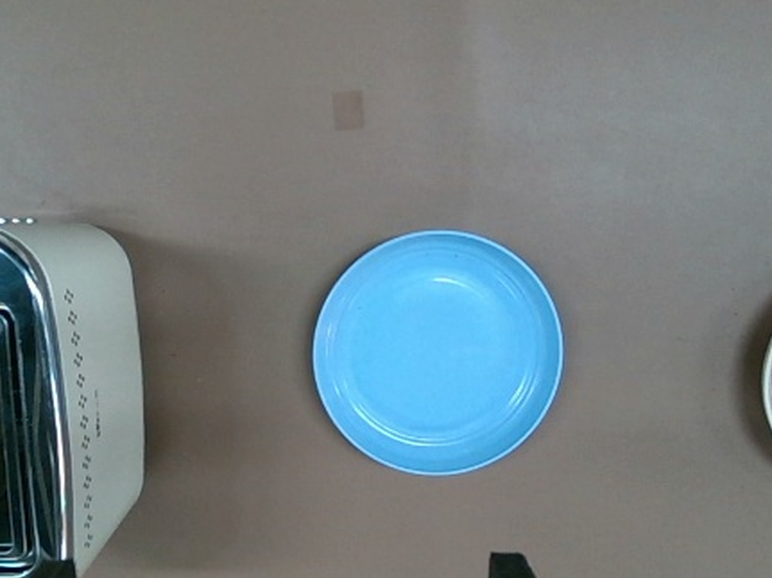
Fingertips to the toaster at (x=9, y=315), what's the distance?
288 mm.
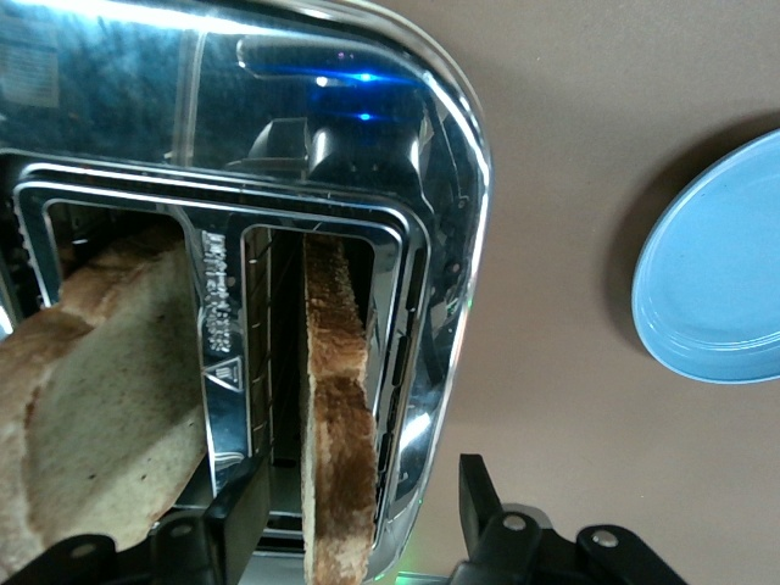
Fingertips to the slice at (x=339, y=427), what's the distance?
50 mm.
